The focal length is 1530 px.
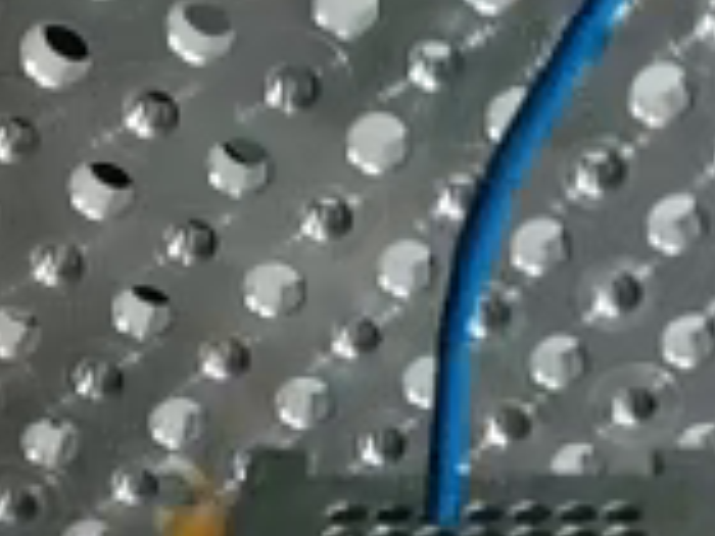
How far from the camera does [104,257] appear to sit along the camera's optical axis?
0.226 meters

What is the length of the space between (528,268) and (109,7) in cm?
6.9

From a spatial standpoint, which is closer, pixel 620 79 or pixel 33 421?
pixel 620 79

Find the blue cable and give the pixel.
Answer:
(492, 227)

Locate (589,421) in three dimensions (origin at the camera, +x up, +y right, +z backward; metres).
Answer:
(-0.024, 0.036, -0.236)

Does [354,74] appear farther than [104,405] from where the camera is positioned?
No

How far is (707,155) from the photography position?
0.214m

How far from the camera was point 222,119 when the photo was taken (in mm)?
215

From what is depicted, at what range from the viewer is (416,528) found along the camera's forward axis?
120 millimetres

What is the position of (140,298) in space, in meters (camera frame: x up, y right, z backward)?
(-0.005, -0.032, -0.230)

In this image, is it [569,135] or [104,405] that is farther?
[104,405]

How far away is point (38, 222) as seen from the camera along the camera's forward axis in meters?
0.224

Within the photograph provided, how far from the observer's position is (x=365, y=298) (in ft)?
0.746

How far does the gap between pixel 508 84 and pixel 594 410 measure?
0.181ft

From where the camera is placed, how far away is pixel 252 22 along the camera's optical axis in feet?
0.684

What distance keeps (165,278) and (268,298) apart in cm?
1.5

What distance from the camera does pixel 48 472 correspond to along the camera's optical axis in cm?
24.4

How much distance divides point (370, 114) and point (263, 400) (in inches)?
1.97
